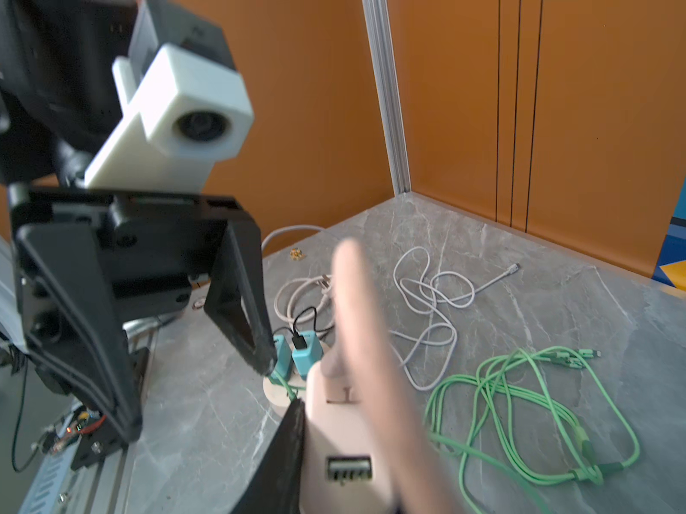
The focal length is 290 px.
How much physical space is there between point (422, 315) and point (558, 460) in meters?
0.221

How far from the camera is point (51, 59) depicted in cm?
14.2

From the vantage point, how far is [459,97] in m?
0.605

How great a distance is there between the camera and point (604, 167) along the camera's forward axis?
1.389 ft

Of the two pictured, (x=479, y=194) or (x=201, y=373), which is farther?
(x=479, y=194)

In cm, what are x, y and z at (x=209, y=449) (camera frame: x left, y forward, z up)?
(16.8, 37.5, -22.6)

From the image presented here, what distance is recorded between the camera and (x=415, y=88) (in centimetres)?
71.3

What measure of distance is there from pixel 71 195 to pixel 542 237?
2.221 ft

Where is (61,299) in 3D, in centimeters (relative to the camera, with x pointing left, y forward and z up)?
(10.2, 10.7, -1.4)

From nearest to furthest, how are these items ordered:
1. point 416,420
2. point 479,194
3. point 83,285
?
point 416,420 < point 83,285 < point 479,194

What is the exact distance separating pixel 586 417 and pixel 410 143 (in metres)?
0.704

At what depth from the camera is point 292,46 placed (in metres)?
0.663

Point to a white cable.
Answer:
[428, 302]

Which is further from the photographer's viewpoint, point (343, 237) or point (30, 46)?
point (343, 237)

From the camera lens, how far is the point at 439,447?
30.6 cm

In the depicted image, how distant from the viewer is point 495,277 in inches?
19.02

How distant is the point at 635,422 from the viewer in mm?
279

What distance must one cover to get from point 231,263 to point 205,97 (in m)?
0.088
